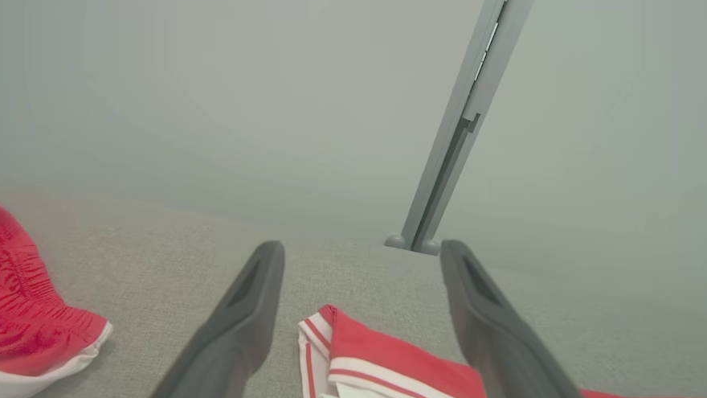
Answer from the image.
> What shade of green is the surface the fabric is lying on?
It isn't green; it's grey.
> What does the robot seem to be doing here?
It seems to be reaching down to pick up or handle a piece of fabric.
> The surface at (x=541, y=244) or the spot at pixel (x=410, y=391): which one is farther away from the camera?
surface at (x=541, y=244)
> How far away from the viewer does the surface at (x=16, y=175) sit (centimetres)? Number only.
68.8
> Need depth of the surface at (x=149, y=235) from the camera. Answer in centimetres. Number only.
36.6
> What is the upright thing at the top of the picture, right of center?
A grey metal post or frame
